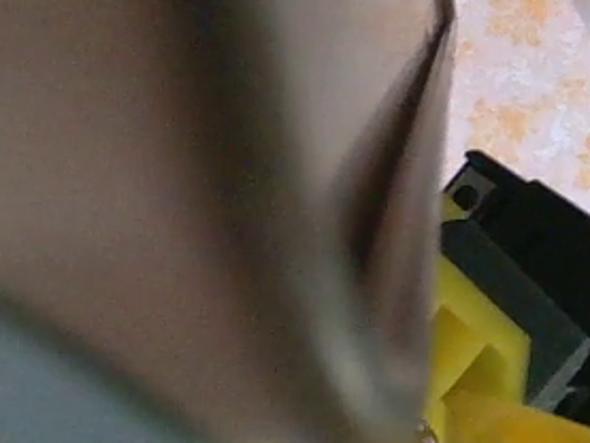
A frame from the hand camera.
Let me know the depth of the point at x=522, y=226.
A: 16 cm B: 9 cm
A
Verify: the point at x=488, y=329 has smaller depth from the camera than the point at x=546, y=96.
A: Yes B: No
A
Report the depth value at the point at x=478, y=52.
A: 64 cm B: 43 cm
A
